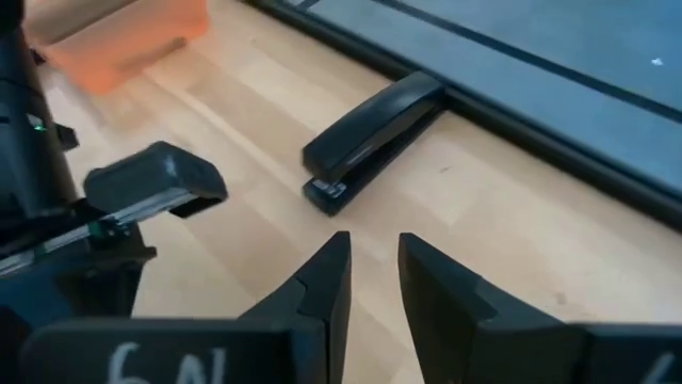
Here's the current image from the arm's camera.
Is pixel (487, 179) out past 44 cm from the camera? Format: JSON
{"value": false}

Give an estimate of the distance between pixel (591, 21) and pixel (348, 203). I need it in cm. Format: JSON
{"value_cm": 193.4}

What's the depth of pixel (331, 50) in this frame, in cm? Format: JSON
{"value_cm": 39.2}

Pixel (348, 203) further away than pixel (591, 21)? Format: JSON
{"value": false}

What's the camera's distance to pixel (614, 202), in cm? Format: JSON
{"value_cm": 27.1}

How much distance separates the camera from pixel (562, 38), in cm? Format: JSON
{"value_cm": 156.6}

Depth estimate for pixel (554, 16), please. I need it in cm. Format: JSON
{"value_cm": 164.3}

